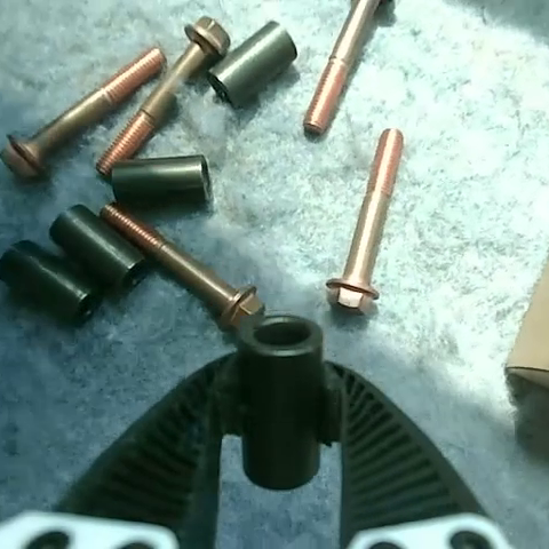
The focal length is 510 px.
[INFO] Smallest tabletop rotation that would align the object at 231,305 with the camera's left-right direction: 42 degrees
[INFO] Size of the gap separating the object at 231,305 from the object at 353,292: 0.9 inches
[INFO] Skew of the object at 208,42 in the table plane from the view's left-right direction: 46 degrees
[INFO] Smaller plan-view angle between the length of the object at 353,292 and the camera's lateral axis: 70 degrees
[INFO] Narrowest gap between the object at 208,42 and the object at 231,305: 0.5 inches
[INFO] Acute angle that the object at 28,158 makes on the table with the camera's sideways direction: 48 degrees
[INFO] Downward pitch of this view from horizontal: 80 degrees
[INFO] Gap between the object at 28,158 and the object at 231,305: 1.0 inches
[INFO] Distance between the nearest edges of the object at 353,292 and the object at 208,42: 2.7 inches
